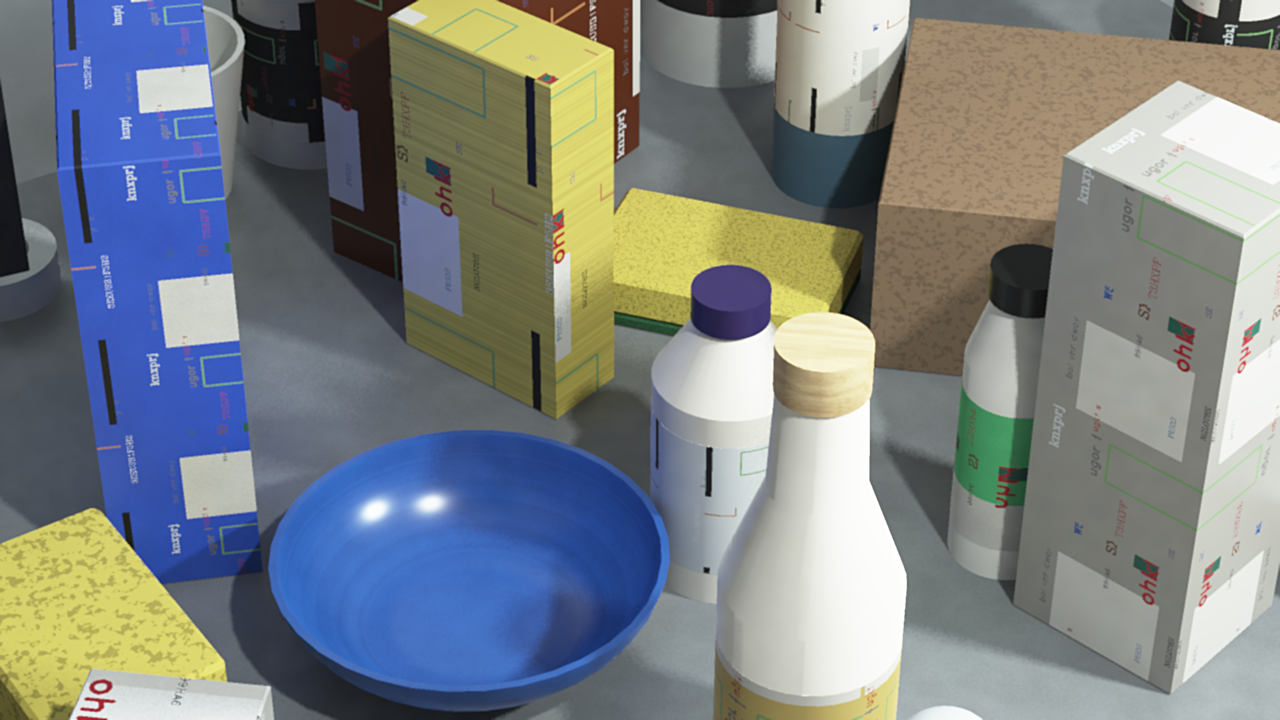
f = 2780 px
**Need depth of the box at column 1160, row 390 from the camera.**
974 millimetres

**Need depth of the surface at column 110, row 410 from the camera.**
1034 millimetres

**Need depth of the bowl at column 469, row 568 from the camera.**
1091 millimetres

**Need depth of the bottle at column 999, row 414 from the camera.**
1046 millimetres

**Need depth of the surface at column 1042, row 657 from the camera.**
1057 millimetres

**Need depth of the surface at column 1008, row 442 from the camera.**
1052 millimetres

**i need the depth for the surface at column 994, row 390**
1041 millimetres

